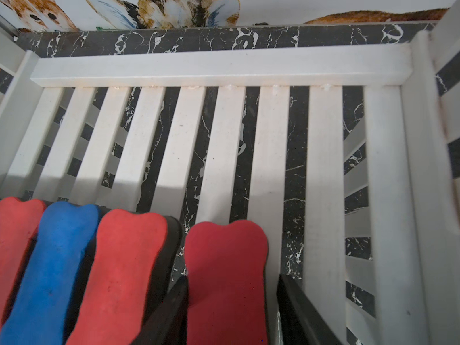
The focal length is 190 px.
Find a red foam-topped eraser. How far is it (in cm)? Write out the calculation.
Pixel: (226, 252)
Endpoints: (188, 282), (264, 282)
Size in the image = 264 - 188 = 76 px
Real size: about 3.1 cm
Depth = focal length * real size / size in the image = 190 * 3.1 / 76 = 7.8 cm
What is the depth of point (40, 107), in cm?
16.0
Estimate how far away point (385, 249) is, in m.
0.09
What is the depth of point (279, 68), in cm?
12.5
